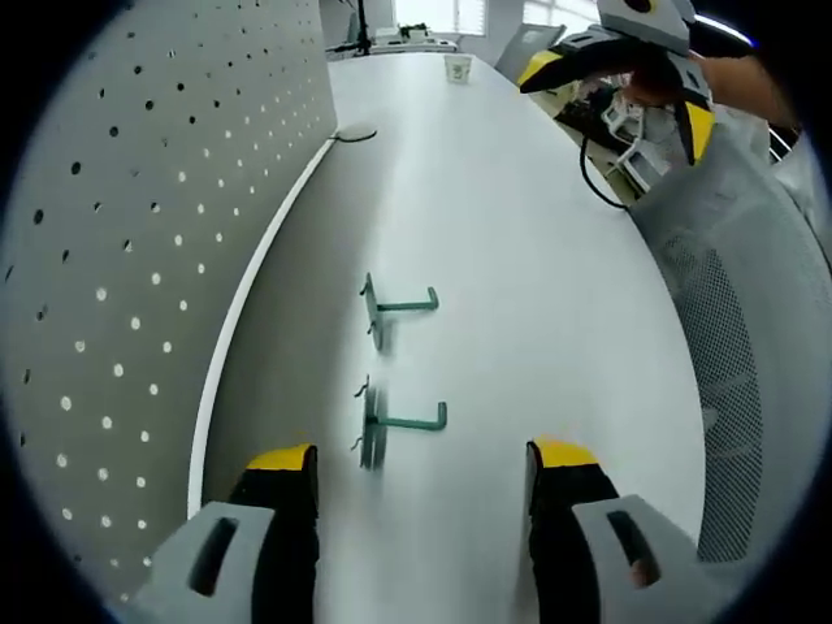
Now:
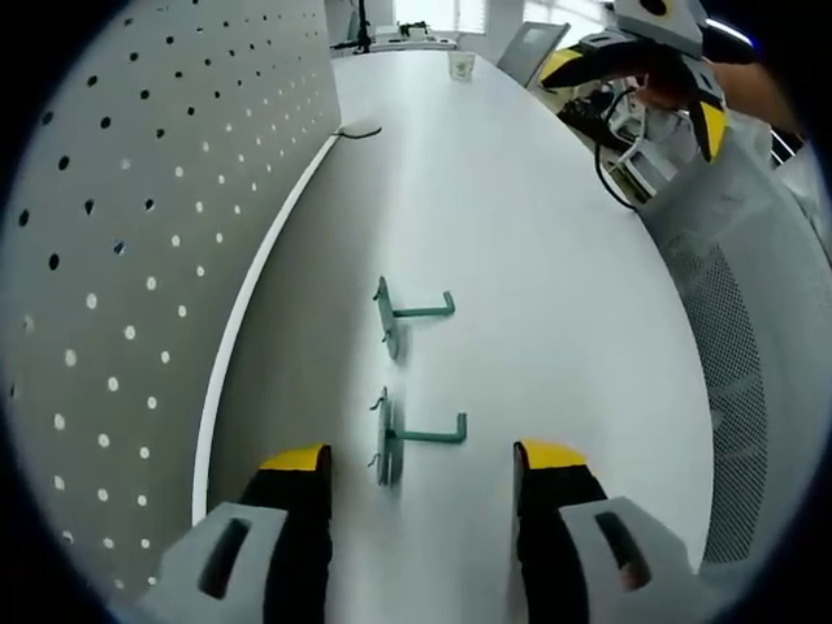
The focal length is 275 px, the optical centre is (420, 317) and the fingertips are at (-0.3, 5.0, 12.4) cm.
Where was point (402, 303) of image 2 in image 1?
[387, 298]
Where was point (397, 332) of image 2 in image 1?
[381, 324]
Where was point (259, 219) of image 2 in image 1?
[257, 219]
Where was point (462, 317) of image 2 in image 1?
[447, 312]
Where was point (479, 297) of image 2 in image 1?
[467, 293]
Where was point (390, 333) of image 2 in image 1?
[375, 325]
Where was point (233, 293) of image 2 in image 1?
[231, 289]
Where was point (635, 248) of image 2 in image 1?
[625, 248]
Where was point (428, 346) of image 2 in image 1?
[412, 338]
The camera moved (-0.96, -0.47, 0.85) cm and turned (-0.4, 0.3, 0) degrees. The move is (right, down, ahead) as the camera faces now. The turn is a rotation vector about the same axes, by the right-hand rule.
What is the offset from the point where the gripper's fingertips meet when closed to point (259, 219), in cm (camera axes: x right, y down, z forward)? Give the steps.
Same point in image 1: (257, 219)
Lens distortion: too large to triangulate
Depth: about 16.9 cm
Right of the camera: about -11.9 cm
Down from the camera: about -7.3 cm
Offset = (right, down, depth) - fingertips = (-11.9, -7.3, 16.9) - (-0.3, 5.0, 12.4) = (-11.6, -12.3, 4.5) cm
If I closed now, would that point be between the fingertips? no
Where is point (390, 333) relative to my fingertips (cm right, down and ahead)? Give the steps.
Same point in image 1: (375, 325)
Lens distortion: small
Without the rotation = (375, 325) rotated by (0.4, -0.3, 0) degrees = (374, 323)
Parallax in x = 374 - 390 = -16 px
Pixels from centre = 374 - 420 = -46 px
Depth = (focal length * move right - pixels from centre * move ahead) / parallax = (275 * (-0.96) - (-46) * 0.85) / (-16) = (-264 - (-39.1)) / (-16) = -224.9 / (-16) = 14.1 cm
Right of the camera = (x - centre x) * depth / focal length = (390 - 420) * 14.1 / 275 = -1.5 cm
Down from the camera = (y - centre y) * depth / focal length = (333 - 317) * 14.1 / 275 = 0.8 cm
Offset = (right, down, depth) - fingertips = (-1.5, 0.8, 14.1) - (-0.3, 5.0, 12.4) = (-1.2, -4.2, 1.7) cm
If I closed now, would that point be between the fingertips? no
